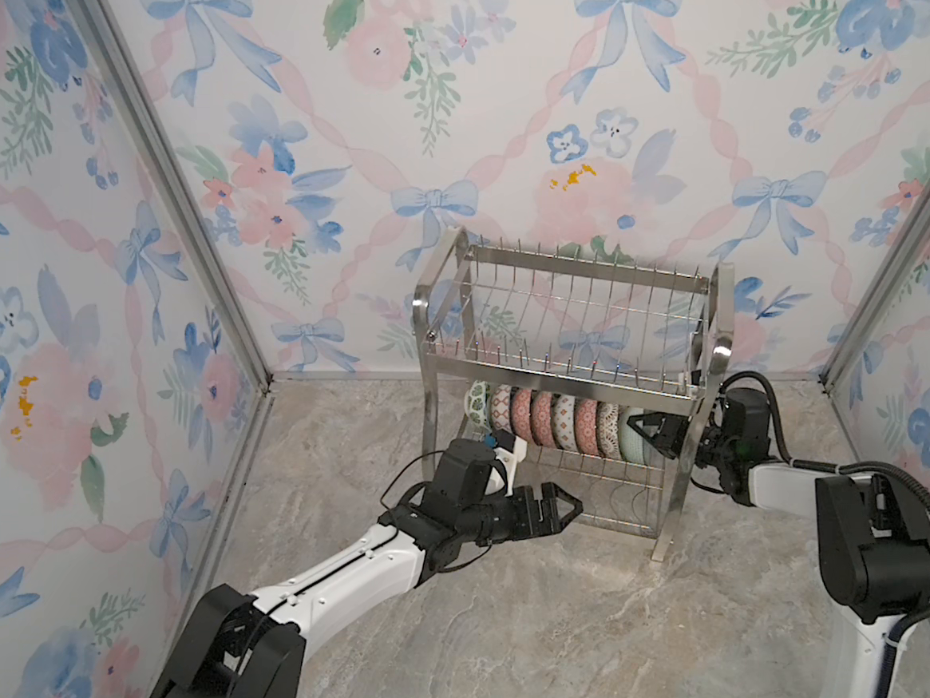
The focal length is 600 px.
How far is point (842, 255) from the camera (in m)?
1.056
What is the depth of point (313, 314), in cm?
115.2
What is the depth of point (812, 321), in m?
1.168
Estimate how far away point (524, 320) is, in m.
1.137
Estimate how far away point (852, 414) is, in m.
1.221
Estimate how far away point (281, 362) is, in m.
1.247
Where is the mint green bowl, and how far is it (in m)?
(635, 447), 0.991 m
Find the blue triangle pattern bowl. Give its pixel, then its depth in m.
(500, 395), 1.027 m
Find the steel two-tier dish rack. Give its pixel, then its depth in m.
(601, 368), 1.270 m
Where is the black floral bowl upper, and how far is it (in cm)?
(587, 433), 99.9 cm
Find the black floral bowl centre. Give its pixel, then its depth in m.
(521, 401), 1.023 m
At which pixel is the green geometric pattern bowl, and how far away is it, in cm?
(564, 404), 101.7 cm
